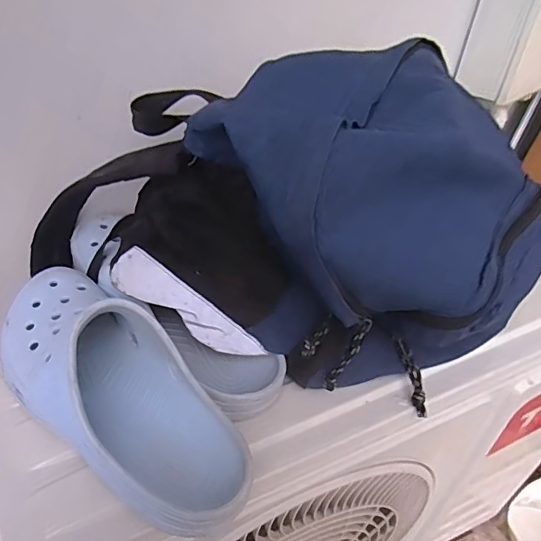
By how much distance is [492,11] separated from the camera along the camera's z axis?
2.497ft

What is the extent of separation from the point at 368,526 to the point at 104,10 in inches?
21.81

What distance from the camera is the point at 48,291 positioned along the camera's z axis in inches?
16.01

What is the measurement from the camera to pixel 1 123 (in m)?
0.499

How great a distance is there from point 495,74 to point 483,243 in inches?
18.72

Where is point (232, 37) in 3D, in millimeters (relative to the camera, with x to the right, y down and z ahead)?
(-50, -231, 558)

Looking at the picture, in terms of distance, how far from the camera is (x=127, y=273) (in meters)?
0.382

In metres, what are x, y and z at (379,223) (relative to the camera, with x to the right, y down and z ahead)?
(0.058, -0.022, 0.319)

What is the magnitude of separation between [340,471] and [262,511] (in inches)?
2.83

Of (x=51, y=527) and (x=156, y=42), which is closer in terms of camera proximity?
(x=51, y=527)

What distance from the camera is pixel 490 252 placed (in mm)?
388

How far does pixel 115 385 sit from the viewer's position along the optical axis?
1.215 ft

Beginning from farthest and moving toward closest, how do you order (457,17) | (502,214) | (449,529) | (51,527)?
(457,17) > (449,529) > (502,214) > (51,527)

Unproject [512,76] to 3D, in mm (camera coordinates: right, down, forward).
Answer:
(294, -236, 782)

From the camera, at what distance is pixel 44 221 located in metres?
0.443

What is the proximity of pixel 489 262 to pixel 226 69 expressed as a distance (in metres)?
0.349

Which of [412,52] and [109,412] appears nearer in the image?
[109,412]

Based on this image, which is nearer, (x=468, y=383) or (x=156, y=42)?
(x=468, y=383)

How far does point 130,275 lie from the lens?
382 mm

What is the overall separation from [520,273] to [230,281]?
0.734 feet

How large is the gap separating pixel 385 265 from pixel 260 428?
152 millimetres

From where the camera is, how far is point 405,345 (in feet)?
1.364

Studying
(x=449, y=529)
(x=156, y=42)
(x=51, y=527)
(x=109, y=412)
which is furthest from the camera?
(x=449, y=529)
